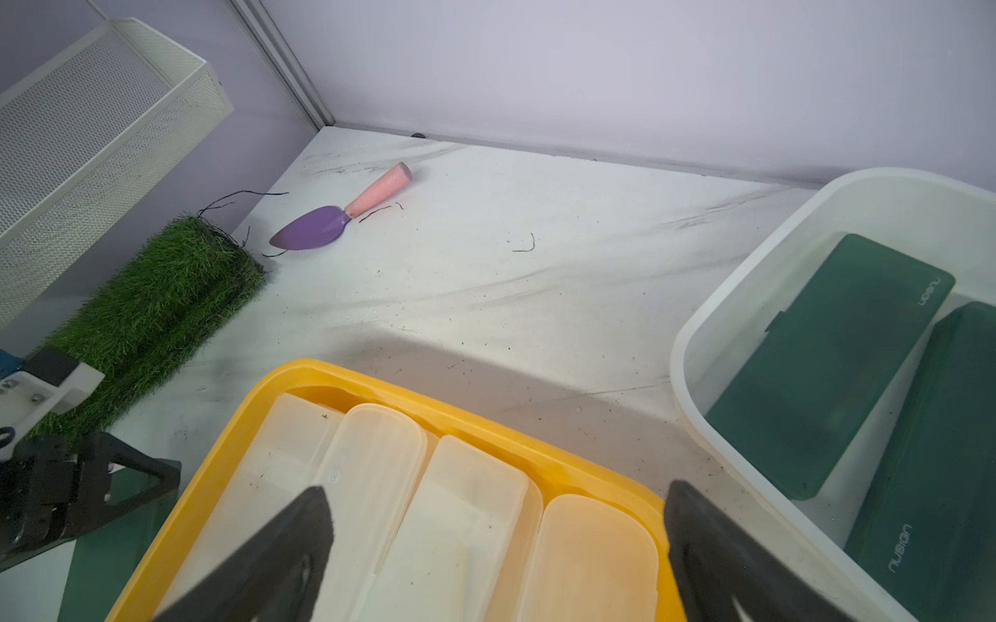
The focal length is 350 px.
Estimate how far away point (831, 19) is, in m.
0.27
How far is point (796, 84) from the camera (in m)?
0.31
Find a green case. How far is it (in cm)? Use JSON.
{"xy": [793, 407], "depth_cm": 23.7}
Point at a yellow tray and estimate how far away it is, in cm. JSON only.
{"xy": [316, 381], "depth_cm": 29.9}
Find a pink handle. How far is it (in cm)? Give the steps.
Location: (396, 178)
Edge pixels: (349, 216), (408, 168)
Apparent size = √((408 - 349)² + (216 - 168)²) = 76 px
True size ≈ 10.3 cm
Distance from the camera = focal length × true size / apparent size = 350 × 10.3 / 76 = 47.4 cm
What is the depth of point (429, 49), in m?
0.45
